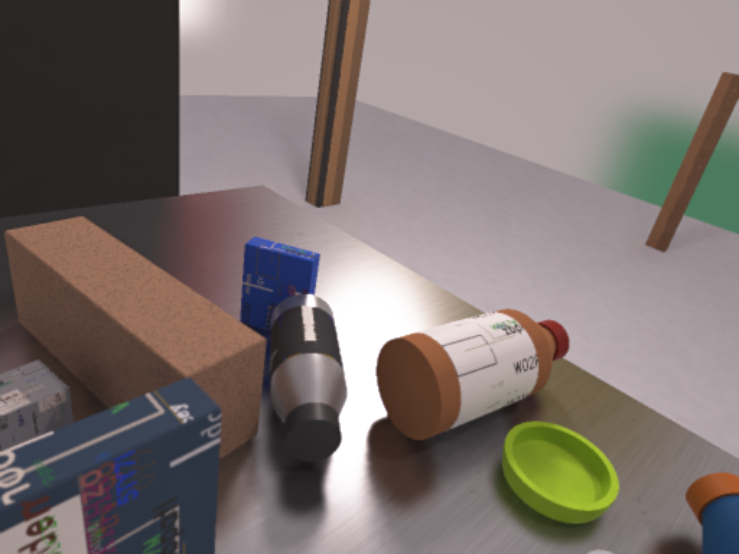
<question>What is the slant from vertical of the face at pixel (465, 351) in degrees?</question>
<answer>67°.</answer>
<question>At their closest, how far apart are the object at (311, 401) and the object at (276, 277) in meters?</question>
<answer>0.007 m.</answer>
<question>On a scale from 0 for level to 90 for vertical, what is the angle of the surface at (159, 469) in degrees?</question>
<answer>90°.</answer>
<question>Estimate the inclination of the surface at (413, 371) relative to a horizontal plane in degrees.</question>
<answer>90°.</answer>
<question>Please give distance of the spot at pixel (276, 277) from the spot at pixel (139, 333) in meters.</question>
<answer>0.127 m.</answer>
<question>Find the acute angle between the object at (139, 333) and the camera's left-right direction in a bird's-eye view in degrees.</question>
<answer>38°.</answer>
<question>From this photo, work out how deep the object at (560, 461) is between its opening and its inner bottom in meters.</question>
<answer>0.010 m.</answer>
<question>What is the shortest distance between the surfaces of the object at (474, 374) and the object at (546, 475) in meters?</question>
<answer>0.014 m.</answer>
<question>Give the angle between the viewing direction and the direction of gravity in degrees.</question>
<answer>63°.</answer>
